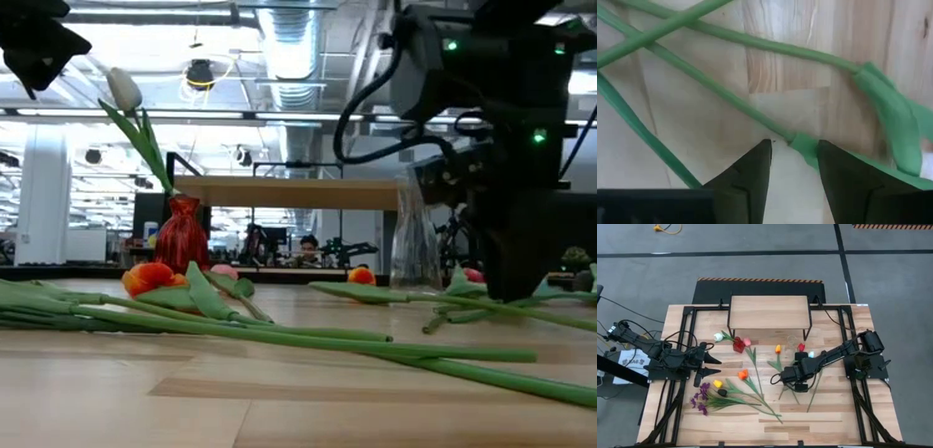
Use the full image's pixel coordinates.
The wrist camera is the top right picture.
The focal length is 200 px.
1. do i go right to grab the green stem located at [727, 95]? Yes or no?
no
